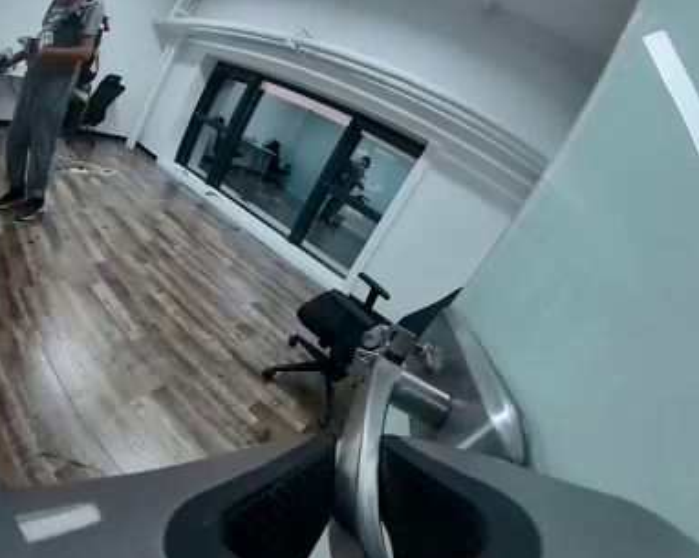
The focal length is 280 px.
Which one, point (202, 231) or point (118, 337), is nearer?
point (118, 337)

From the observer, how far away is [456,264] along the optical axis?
230.4cm

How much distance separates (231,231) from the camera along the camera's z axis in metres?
2.839

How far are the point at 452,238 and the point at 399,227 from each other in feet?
1.597

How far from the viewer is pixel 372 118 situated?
267.0 centimetres

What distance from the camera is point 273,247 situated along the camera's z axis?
3017 mm

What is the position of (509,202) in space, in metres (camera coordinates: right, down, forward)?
(1.342, -0.674, 2.102)

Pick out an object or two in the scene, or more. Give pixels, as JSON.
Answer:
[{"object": "person", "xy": [53, 68]}]

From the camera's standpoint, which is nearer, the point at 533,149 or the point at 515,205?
the point at 533,149

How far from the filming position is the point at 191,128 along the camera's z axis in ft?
11.633

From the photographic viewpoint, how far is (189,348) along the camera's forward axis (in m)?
1.315

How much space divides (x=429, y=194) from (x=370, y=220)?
0.702 metres

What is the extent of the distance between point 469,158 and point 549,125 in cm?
74.9

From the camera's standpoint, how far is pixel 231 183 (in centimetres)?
350.5

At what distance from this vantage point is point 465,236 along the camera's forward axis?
2.264 metres

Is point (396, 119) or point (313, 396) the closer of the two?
point (313, 396)

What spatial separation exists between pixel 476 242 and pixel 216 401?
2.209m

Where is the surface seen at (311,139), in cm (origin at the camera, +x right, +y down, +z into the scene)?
(-43.9, -160.6, 303.8)
